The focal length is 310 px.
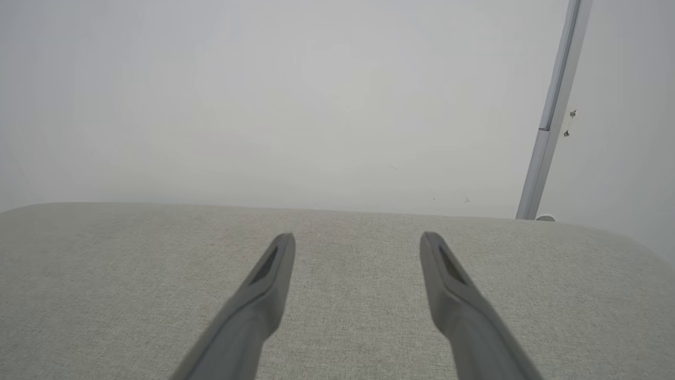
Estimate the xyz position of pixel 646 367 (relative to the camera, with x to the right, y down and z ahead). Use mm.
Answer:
(249, 144, 229)

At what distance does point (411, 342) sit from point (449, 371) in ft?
0.117

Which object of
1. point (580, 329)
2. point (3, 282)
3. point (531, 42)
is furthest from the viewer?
point (531, 42)

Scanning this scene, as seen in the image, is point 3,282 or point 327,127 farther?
point 327,127

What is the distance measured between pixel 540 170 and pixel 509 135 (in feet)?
0.419

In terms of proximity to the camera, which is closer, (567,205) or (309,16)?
(309,16)

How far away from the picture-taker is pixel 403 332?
0.875 feet

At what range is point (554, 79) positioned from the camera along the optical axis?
0.534 metres

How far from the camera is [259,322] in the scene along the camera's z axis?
84mm

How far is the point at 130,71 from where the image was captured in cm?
58.9

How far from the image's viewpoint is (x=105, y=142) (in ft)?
2.182

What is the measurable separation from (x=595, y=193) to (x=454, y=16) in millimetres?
479

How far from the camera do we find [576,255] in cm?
36.5

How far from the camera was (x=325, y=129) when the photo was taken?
23.33 inches

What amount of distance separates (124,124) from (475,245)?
2.271 feet

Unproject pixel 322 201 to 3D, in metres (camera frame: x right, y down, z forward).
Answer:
(-0.031, 0.025, 0.661)

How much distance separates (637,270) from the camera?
1.113 ft

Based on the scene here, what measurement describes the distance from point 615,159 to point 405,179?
0.427 metres

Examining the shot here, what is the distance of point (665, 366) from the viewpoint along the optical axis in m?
0.229

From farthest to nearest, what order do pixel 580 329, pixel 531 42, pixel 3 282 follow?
pixel 531 42, pixel 3 282, pixel 580 329

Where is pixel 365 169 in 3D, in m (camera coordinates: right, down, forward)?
(0.056, -0.040, 0.619)

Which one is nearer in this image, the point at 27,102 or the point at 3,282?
the point at 3,282

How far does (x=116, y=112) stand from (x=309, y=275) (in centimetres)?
56.9
